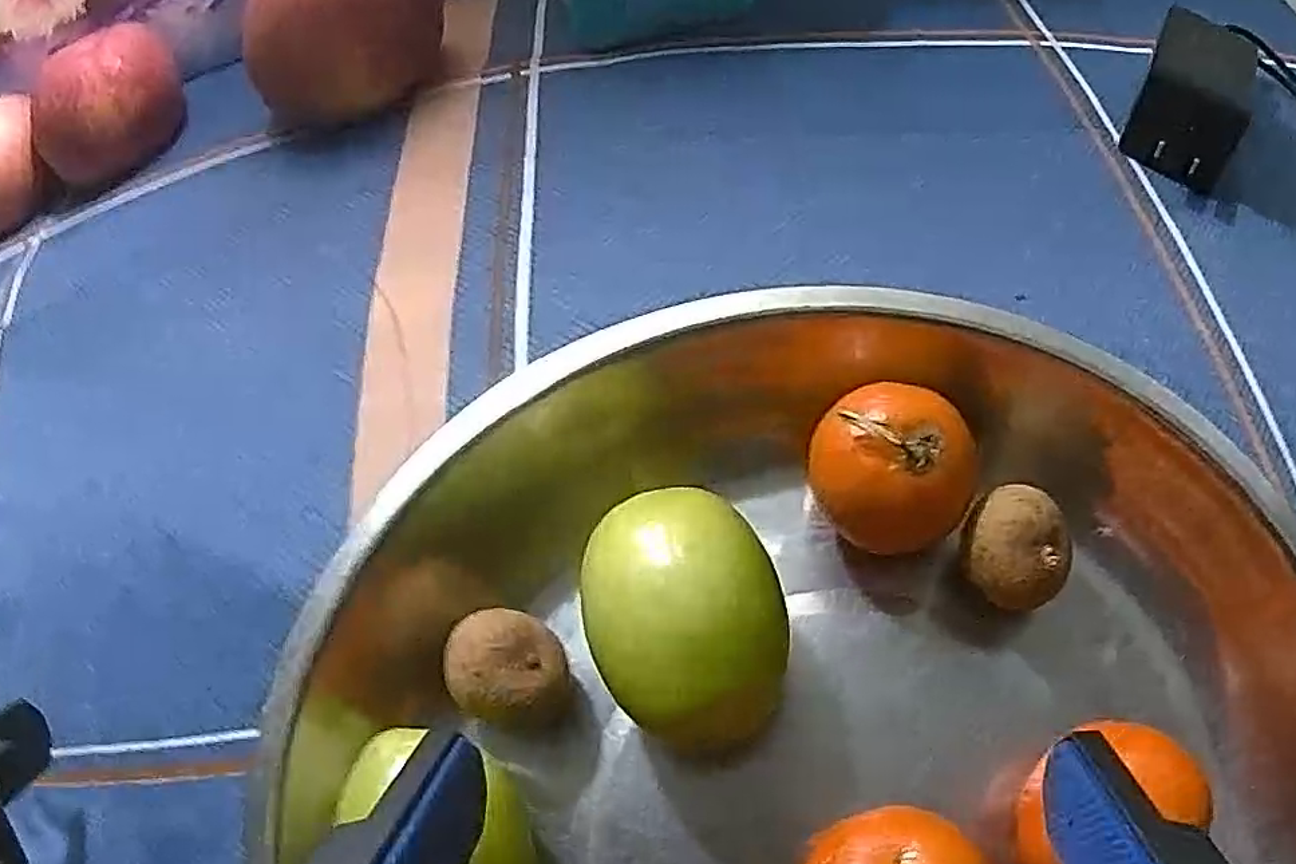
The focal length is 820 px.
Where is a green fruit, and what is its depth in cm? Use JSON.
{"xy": [683, 595], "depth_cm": 14.4}
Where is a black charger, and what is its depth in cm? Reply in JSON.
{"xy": [1189, 117], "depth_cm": 21.7}
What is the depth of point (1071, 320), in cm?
21.2
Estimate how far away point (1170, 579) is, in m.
0.173
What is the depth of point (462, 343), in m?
0.205
